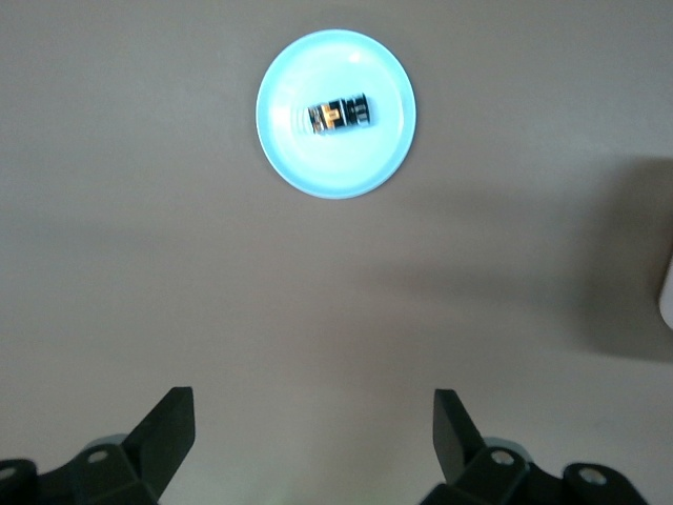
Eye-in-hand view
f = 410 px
The spot at (x=618, y=377) lies at roughly 0.549 m from the camera.
The distance from the camera to the blue plate at pixel (x=389, y=158) comes out to 0.488 m.
As for the spot at (x=153, y=322) and the orange switch at pixel (x=339, y=114), the farther away is the spot at (x=153, y=322).
